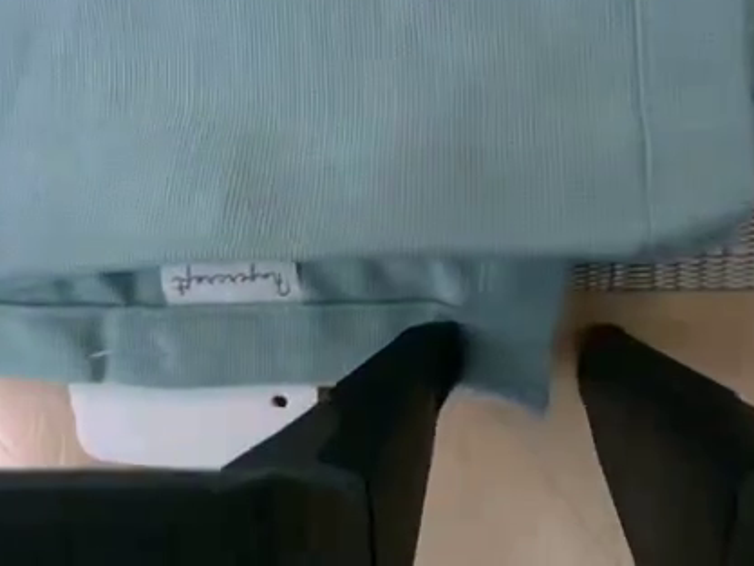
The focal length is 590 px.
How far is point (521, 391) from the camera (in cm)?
10.6
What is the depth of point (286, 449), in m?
0.062
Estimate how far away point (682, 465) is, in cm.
6.9
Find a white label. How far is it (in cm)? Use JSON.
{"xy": [228, 283], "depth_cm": 10.5}
